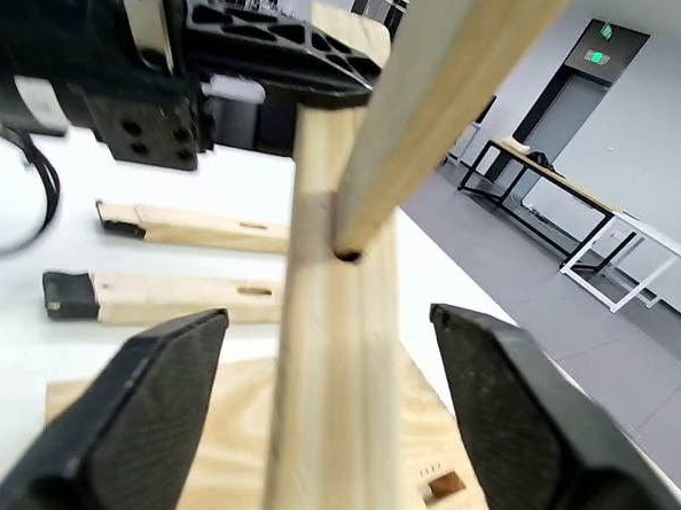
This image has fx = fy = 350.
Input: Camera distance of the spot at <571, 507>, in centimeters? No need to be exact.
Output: 5 centimeters
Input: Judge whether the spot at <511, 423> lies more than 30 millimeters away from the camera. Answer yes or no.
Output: Yes
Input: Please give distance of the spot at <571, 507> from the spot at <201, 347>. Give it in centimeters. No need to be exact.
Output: 8 centimeters
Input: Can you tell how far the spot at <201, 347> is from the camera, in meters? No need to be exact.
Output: 0.08 meters
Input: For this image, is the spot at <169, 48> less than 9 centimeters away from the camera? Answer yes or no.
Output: No
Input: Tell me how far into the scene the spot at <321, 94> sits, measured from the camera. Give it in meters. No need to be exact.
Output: 0.13 meters
